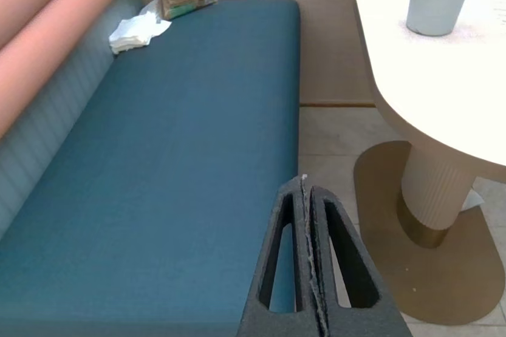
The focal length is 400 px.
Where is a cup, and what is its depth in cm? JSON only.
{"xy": [436, 10], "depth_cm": 46.8}
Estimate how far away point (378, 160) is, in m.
1.392
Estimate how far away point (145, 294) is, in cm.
55.5
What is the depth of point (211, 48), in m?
1.050
